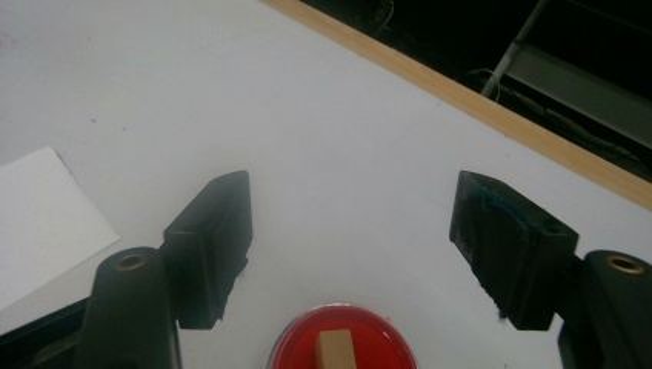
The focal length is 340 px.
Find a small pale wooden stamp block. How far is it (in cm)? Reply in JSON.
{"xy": [334, 349], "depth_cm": 15.1}
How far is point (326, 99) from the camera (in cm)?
35.0
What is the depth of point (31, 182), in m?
0.22
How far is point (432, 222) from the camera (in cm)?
26.4
